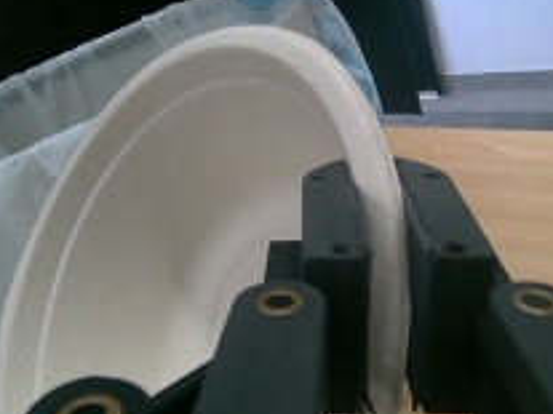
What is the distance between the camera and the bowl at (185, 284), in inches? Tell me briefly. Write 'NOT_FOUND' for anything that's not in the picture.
About 8.1 in.

